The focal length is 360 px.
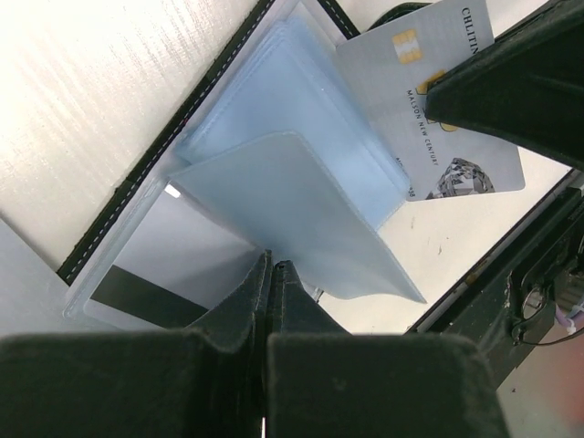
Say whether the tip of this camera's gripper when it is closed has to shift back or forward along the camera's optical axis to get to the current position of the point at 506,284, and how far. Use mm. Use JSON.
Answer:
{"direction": "forward", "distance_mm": 137}

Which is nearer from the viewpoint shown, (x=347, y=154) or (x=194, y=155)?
(x=194, y=155)

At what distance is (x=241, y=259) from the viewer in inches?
5.63

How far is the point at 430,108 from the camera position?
5.43 inches

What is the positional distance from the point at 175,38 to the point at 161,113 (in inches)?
0.96

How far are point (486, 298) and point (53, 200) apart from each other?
0.938 feet

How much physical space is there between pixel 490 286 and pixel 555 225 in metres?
0.088

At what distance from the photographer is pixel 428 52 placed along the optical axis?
128 millimetres

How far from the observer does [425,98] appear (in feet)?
0.463

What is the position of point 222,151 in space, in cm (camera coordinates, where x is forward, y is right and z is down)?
(12.3, -2.5, -2.5)

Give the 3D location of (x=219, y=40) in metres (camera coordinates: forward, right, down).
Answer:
(0.122, -0.026, -0.063)

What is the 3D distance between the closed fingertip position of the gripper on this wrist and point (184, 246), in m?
0.040

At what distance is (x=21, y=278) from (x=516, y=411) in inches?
17.64

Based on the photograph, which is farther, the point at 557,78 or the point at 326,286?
the point at 326,286

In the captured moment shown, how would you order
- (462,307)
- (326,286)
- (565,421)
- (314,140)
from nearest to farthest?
(314,140)
(326,286)
(462,307)
(565,421)

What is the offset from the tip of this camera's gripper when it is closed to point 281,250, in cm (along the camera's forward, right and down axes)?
(0.0, 0.1, -0.7)

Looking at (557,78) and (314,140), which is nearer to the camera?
(557,78)

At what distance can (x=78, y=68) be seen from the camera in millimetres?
104

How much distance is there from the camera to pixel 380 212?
0.559ft

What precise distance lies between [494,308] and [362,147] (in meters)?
0.211

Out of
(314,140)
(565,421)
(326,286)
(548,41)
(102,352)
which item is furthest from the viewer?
(565,421)

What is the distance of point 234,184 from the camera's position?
125 mm

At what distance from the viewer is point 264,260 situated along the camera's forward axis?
0.138 meters

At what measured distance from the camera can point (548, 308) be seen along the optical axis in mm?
329

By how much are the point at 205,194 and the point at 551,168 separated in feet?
0.891

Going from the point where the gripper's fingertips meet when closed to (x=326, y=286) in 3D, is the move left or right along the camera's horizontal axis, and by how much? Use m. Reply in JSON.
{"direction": "right", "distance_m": 0.021}

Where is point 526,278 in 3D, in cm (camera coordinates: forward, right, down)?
(28.4, 18.6, 4.4)
